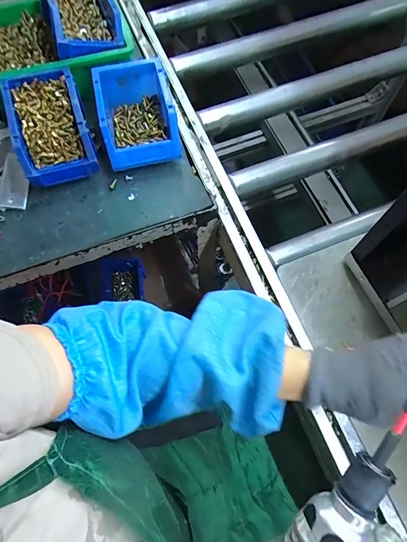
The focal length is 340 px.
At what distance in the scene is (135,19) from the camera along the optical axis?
75.6 centimetres

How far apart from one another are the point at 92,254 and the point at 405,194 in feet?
1.309

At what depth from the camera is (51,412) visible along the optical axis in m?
0.247

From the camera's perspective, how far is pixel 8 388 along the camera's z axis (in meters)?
0.218

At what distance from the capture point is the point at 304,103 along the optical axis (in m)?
0.694

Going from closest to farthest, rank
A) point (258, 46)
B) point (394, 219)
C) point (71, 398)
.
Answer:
point (71, 398) → point (394, 219) → point (258, 46)

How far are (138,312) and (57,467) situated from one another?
0.135m

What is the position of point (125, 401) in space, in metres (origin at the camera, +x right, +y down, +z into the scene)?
(-0.065, 0.109, 0.287)

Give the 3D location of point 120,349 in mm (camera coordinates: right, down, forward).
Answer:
(-69, 66, 287)

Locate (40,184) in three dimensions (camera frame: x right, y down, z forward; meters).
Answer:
(-0.240, -0.128, 0.507)

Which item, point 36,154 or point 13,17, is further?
point 13,17

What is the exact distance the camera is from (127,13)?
30.08 inches

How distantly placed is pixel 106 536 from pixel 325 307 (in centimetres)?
36.6

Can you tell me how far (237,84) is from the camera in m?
0.842

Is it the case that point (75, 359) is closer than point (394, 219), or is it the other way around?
point (75, 359)

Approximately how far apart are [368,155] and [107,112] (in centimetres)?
100.5

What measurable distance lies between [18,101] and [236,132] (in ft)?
1.869

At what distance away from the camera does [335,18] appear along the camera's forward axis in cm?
75.0

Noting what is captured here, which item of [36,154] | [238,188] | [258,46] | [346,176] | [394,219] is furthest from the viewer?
[346,176]

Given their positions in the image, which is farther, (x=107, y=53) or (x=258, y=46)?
(x=258, y=46)

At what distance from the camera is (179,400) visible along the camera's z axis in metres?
0.296

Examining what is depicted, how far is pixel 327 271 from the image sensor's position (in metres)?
0.498

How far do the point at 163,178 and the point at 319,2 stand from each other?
76.8cm
